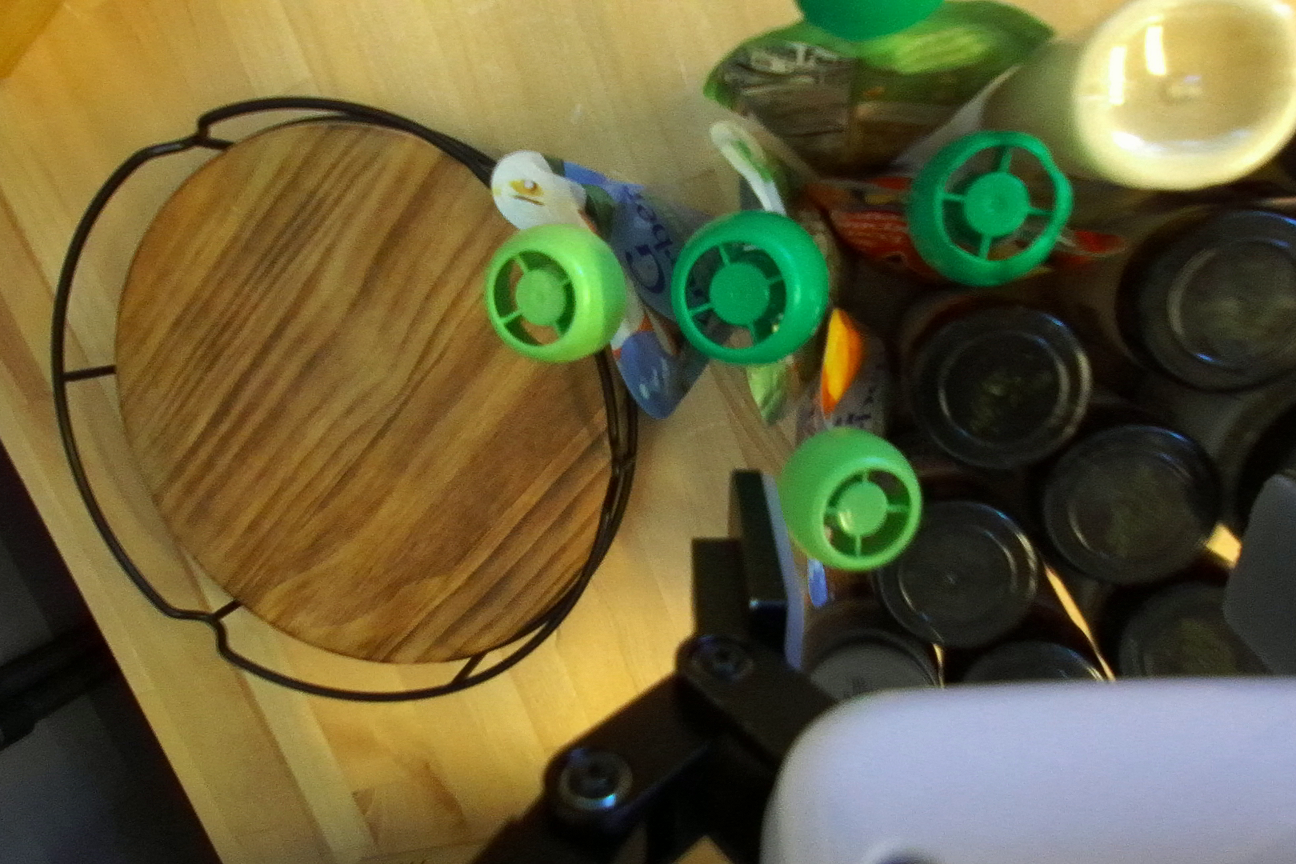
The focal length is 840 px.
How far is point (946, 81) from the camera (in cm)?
20.8
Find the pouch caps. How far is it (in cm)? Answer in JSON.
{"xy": [542, 295], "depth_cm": 19.0}
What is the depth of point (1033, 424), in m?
0.216
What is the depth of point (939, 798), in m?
0.071
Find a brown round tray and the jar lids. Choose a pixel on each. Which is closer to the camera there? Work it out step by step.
Brown round tray: pixel (363, 401), depth ≈ 34.5 cm
Jar lids: pixel (1004, 383), depth ≈ 21.6 cm
Comparison: 21.6 < 34.5
Answer: jar lids
